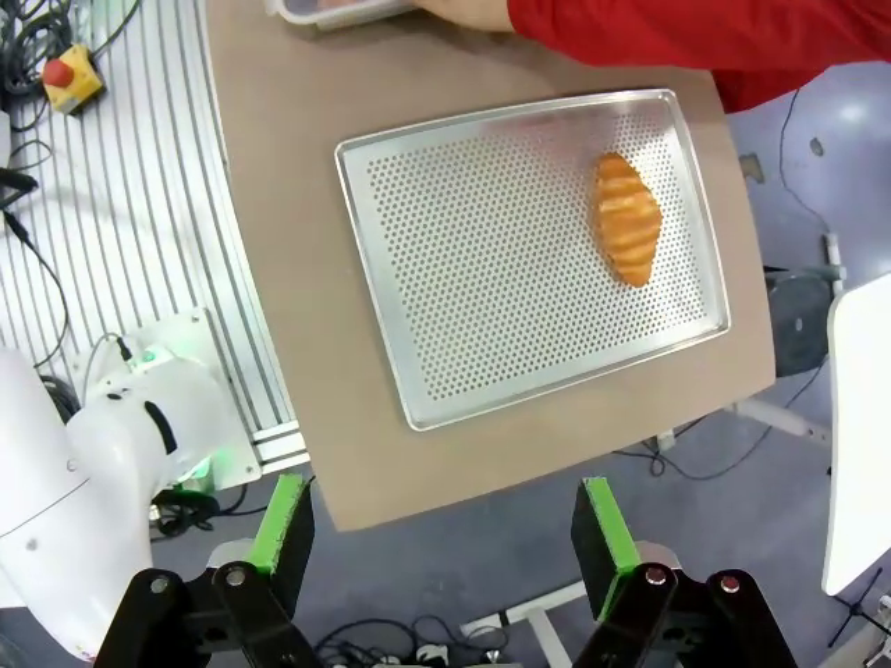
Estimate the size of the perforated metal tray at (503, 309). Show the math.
Physical size ≈ 30.8 cm
Opposite edges: (502, 109), (573, 382)
Size in pixels = √((573 - 502)² + (382 - 109)²) = 282 px
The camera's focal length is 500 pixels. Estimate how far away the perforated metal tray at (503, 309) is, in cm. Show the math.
Depth = focal length × physical size / size in pixels = 500 × 30.8 / 282 = 54.6 cm
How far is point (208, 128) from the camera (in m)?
0.579
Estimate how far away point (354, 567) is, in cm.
149.2
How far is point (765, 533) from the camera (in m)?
1.684
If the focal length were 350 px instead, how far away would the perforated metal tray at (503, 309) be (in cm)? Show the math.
Depth = focal length × physical size / size in pixels = 350 × 30.8 / 282 = 38.2 cm
